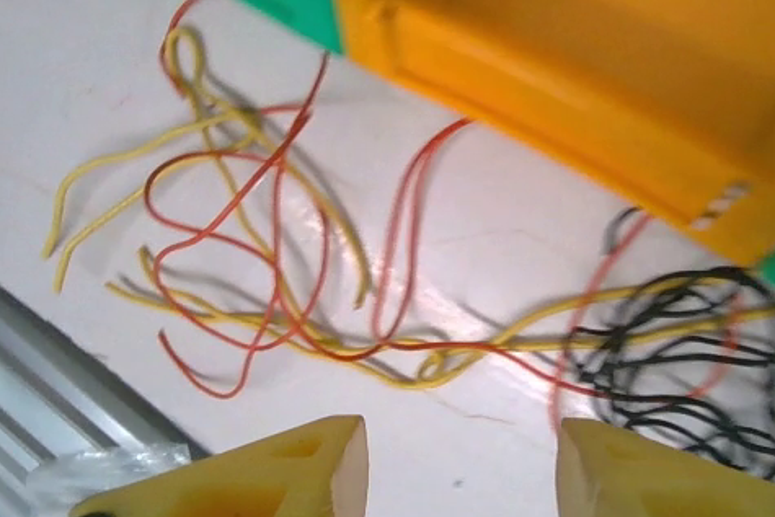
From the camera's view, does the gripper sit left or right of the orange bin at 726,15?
Left.

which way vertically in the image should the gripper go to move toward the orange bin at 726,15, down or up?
Up.

